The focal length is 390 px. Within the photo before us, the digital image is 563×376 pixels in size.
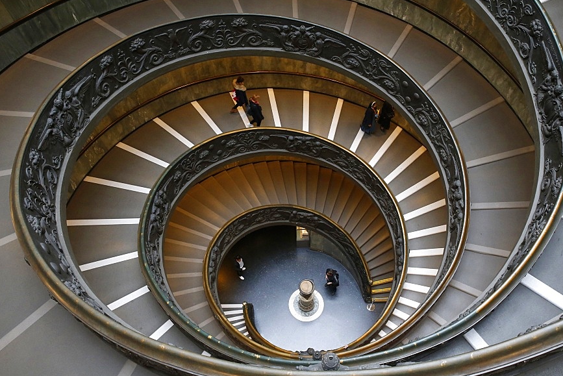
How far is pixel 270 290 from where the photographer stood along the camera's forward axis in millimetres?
13314

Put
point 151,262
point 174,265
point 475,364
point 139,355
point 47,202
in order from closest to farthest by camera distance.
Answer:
point 475,364, point 139,355, point 47,202, point 151,262, point 174,265

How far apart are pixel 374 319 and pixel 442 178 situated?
5893 millimetres

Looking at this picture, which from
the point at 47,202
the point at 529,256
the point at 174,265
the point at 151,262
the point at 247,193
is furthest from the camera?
the point at 247,193

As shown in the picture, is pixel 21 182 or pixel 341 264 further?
pixel 341 264

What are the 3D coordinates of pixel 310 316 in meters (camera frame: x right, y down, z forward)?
(0.95, 4.13, 12.59)

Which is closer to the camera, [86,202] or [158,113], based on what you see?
[86,202]

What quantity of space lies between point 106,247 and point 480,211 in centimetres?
760

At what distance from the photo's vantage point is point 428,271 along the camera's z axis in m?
8.93

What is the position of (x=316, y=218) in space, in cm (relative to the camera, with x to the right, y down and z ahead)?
(113, 98, 1257)

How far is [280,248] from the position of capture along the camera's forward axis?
14.6 meters

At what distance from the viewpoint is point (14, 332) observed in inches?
169

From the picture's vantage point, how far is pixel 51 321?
4348 mm

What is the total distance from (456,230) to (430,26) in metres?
5.07

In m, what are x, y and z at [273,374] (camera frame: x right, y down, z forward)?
(-0.07, 1.51, 3.18)

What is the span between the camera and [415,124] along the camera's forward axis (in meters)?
8.83

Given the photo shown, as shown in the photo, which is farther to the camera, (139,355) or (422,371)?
(139,355)

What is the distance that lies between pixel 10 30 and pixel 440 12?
8.85 meters

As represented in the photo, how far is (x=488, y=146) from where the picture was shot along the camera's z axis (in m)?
8.04

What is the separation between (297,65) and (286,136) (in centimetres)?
216

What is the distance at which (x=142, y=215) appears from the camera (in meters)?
8.26

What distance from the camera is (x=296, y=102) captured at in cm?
1198

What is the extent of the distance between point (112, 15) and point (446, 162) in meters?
7.91
